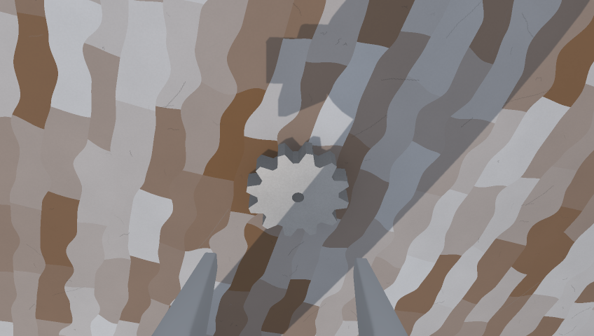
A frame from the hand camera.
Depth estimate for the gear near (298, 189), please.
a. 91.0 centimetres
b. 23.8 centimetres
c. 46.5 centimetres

b

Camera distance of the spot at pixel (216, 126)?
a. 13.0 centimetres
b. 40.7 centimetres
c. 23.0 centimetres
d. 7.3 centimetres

c

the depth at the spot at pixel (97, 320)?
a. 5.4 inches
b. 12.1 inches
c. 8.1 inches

b

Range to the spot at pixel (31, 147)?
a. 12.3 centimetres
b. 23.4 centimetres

b

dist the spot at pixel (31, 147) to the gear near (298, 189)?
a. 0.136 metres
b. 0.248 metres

a

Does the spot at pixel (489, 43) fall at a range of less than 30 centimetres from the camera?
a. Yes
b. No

a

